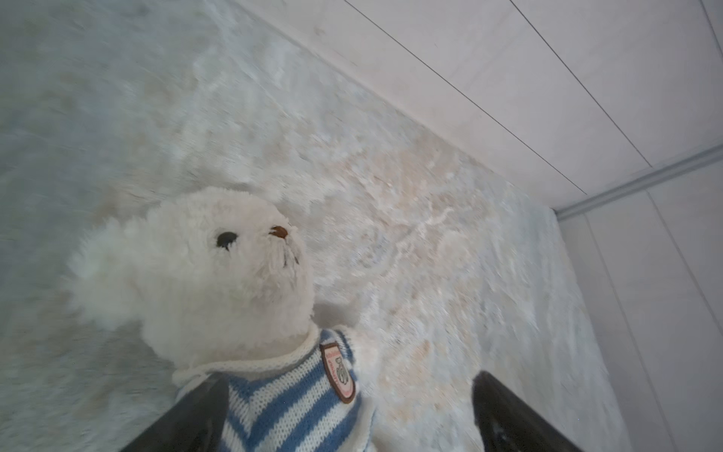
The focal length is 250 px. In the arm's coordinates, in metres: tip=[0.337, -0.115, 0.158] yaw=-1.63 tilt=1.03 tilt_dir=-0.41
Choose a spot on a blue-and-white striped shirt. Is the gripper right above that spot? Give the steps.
Blue-and-white striped shirt: pixel (289, 407)
Where the gripper would land: (282, 384)
Offset right in the image ≈ 0.006 m
Offset up in the image ≈ -0.012 m
Image right, in the arm's axes = (cos(yaw), sin(yaw)) = (cos(-1.63), sin(-1.63)) = (-0.059, -0.998)
Image up, in the arm's axes = (-sin(yaw), cos(yaw)) = (0.998, -0.059)
Move = offset right × image right + offset up × image up = 0.006 × (-0.059, -0.998) + (-0.012) × (0.998, -0.059) = (-0.012, -0.005) m
Target = tip + move = (0.337, -0.115) + (-0.012, -0.005) = (0.325, -0.120) m
Length of the move = √((-0.012)² + (-0.005)²) = 0.013 m
Lined up (within 0.02 m)? 0.013 < 0.02, so yes
